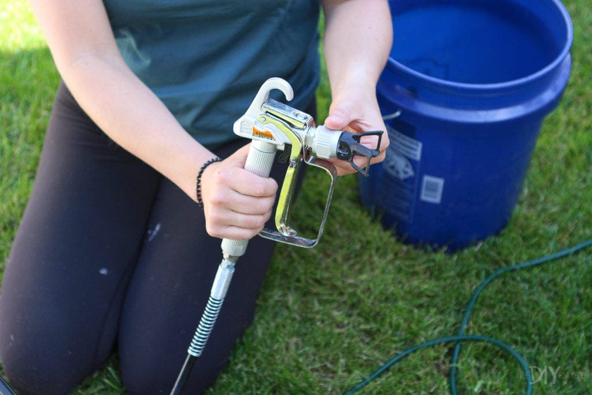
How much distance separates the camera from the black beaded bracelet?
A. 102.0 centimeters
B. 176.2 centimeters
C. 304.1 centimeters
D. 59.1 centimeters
A
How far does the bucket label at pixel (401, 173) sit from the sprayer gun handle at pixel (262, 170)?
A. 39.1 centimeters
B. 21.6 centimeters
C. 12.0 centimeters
A
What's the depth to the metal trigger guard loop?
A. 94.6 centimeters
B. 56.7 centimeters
A
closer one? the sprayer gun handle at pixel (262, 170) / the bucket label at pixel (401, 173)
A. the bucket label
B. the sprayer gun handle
B
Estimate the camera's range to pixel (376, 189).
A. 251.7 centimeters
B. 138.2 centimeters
B
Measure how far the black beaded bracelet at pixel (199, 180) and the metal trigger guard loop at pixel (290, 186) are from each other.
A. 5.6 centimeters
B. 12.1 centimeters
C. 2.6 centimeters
B
